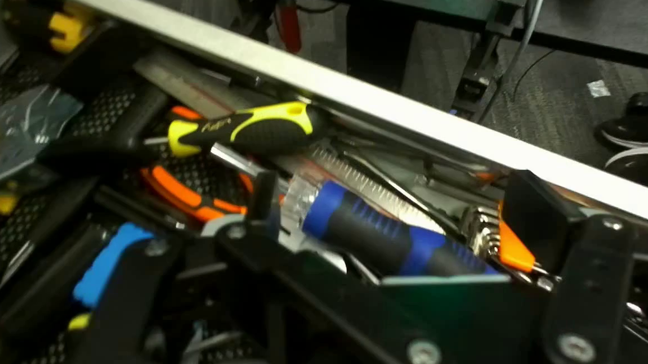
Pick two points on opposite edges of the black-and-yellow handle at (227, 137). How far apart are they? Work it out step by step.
Physical size: about 11.2 cm
Edges: (172, 147), (325, 121)
Size in the image = sqrt((325 - 172)^2 + (147 - 121)^2) = 155 px
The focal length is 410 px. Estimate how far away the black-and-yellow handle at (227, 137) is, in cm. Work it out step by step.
Distance = focal length * physical size / size in the image = 410 * 11.2 / 155 = 29.6 cm
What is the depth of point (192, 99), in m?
0.323
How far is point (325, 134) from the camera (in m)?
0.313
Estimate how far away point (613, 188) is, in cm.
25.1
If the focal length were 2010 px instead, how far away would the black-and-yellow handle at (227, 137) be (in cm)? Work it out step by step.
Distance = focal length * physical size / size in the image = 2010 * 11.2 / 155 = 145.2 cm
